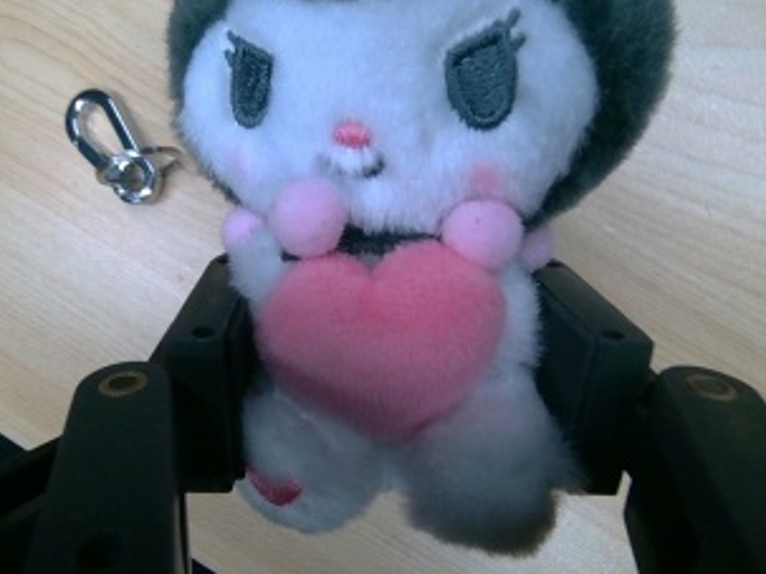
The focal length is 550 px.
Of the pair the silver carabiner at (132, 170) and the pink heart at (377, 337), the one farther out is the silver carabiner.
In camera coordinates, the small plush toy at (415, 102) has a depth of 7.0 centimeters.
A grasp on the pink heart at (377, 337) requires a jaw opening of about 2.9 centimeters.
